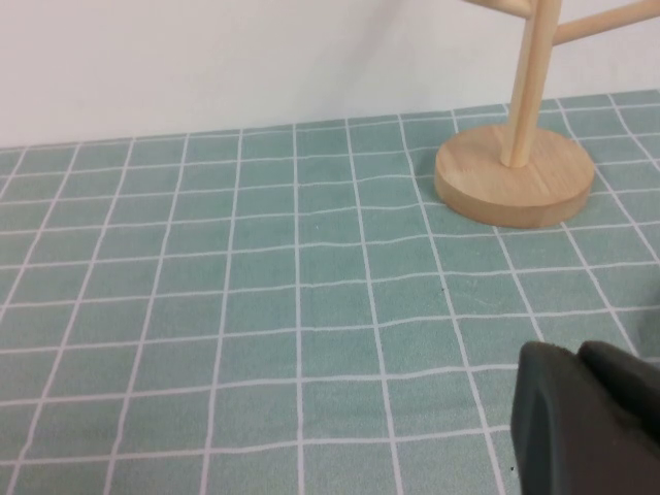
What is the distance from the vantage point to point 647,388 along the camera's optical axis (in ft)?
0.31

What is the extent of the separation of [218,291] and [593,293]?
0.803ft

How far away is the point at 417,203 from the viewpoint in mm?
489

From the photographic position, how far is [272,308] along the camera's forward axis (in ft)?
1.34

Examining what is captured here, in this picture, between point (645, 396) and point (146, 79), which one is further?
point (146, 79)

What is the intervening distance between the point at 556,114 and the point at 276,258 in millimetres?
313

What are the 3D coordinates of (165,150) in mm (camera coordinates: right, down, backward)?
(-148, -99, -587)

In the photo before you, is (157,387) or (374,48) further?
(374,48)

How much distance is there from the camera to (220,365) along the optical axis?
37.3cm

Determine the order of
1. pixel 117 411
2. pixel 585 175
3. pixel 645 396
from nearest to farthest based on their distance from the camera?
pixel 645 396
pixel 117 411
pixel 585 175

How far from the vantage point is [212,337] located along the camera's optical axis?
392mm

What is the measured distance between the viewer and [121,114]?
1.946ft

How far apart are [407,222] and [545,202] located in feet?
0.32

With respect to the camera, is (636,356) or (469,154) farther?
(469,154)

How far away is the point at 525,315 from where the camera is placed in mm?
389

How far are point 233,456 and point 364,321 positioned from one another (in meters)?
0.12

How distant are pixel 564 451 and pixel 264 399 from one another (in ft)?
0.94

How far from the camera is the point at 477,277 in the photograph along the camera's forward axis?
1.371 feet

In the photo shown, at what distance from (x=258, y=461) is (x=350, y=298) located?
0.13 metres

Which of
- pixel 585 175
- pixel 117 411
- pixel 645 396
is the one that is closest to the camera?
pixel 645 396

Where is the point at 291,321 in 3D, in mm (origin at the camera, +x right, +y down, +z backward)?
(-20, 42, -398)

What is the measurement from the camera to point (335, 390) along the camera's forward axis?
0.35 m

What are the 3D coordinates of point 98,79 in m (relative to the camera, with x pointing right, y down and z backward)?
(-0.203, -0.159, -0.570)
